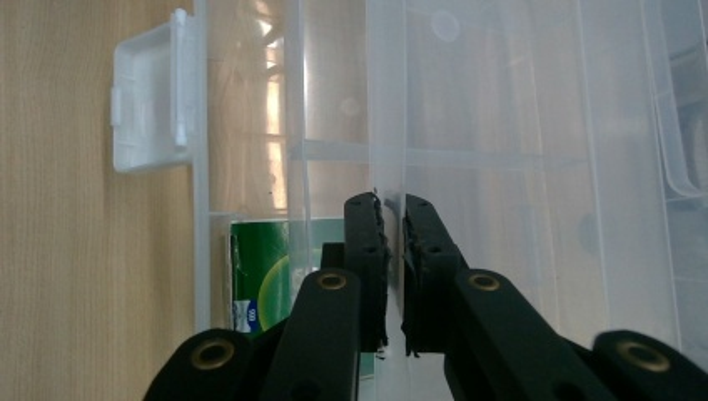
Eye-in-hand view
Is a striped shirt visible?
No
How far back from the lens is the green packet? Tell me briefly. Answer 'NOT_FOUND' if you can't see it.
The green packet lies at roughly 175mm from the camera.
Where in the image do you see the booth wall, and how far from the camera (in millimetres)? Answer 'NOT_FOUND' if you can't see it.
NOT_FOUND
